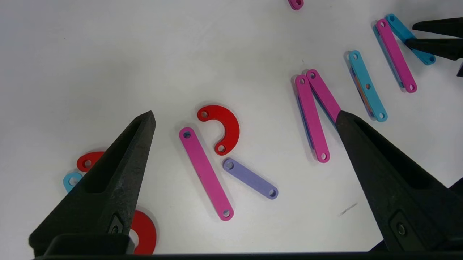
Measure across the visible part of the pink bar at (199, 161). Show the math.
True size ≈ 13.2 cm
Endpoints: (183, 128), (228, 219)
Size in pixels = sqrt((228 - 183)^2 + (219 - 128)^2) = 102 px
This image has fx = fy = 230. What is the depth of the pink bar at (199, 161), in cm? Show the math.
Depth = focal length * true size / size in pixels = 230 * 13.2 / 102 = 29.8 cm
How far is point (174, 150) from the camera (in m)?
0.299
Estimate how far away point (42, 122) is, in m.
0.270
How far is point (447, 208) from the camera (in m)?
0.068
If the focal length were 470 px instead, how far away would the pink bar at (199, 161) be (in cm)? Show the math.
Depth = focal length * true size / size in pixels = 470 * 13.2 / 102 = 60.8 cm
